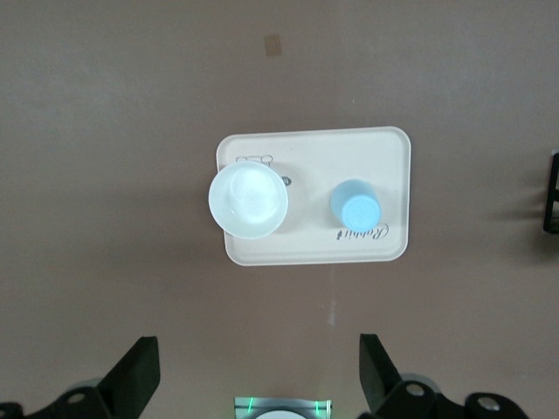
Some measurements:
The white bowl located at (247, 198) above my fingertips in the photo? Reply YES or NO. YES
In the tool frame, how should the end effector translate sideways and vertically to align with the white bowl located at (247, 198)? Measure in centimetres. left 4.6 cm and up 5.2 cm
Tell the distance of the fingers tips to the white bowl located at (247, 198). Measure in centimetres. 39.6 cm
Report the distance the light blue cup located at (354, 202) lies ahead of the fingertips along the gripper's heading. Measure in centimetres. 31.0 cm
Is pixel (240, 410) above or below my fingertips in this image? below
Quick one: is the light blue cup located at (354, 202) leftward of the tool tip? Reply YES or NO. NO
